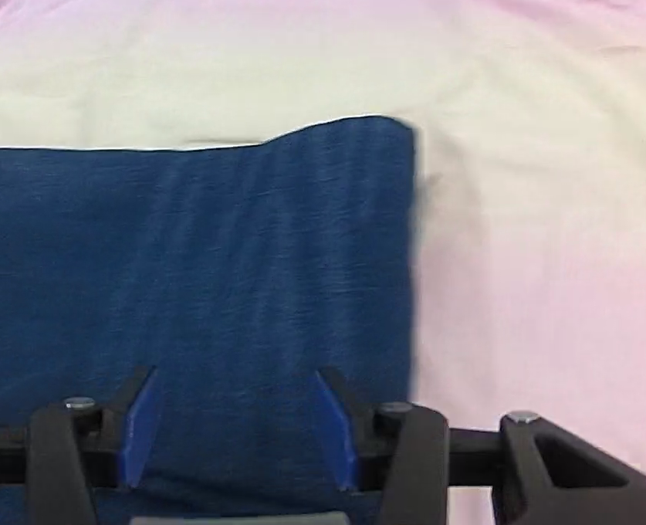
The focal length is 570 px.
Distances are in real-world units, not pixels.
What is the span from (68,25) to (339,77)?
309 millimetres

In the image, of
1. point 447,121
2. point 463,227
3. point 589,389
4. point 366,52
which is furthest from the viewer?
point 366,52

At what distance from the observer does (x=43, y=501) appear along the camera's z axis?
6.2 centimetres

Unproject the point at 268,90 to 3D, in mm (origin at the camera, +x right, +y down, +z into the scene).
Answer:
(-37, -121, 396)

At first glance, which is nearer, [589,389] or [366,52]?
[589,389]

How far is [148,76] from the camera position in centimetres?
42.9

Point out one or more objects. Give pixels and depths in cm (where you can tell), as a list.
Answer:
- bed cover (592, 107): 34.8 cm
- pants (90, 262)

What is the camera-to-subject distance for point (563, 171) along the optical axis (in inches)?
12.55

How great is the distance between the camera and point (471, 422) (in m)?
0.238

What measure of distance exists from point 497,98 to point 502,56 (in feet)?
0.175

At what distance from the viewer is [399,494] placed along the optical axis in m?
0.072

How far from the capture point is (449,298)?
27.7 centimetres

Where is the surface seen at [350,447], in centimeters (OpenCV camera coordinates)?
(0.5, 3.1, 9.3)

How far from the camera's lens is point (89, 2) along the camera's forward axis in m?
0.539

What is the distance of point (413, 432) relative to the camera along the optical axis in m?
0.090

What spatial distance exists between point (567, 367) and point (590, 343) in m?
0.019

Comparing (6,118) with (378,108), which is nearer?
(378,108)

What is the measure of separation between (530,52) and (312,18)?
0.182 metres
